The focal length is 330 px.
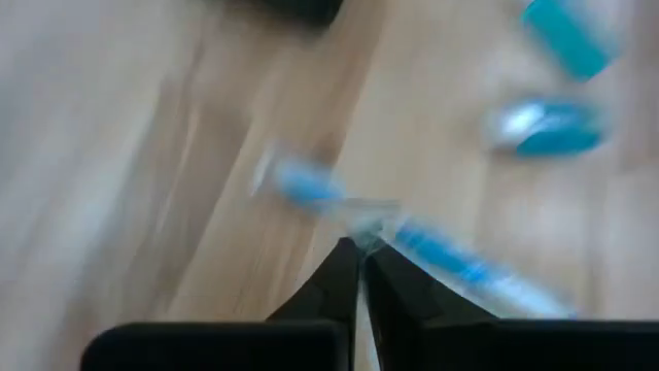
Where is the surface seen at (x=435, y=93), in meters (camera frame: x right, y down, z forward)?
(0.062, -0.057, 0.200)

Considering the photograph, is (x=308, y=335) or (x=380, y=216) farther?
(x=380, y=216)

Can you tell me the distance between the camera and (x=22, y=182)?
0.12m

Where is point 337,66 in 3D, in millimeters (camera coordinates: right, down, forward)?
(3, -66, 179)

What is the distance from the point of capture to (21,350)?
0.11 m

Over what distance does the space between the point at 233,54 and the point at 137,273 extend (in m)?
0.10

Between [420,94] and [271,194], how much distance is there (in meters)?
0.11

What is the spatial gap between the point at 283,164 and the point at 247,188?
0.02 m

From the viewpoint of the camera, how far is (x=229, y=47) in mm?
158

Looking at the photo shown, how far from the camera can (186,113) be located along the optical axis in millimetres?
145

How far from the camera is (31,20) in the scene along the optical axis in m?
0.13

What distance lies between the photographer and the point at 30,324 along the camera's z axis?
0.363 feet

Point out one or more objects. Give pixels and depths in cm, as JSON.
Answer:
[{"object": "wrapped toothbrush", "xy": [432, 247], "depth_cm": 17.1}]

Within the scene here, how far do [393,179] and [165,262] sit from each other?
0.11 m

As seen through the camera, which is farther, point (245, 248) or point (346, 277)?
point (245, 248)

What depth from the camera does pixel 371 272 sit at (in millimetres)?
87

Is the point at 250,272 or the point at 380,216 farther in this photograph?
the point at 380,216

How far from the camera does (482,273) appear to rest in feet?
0.58
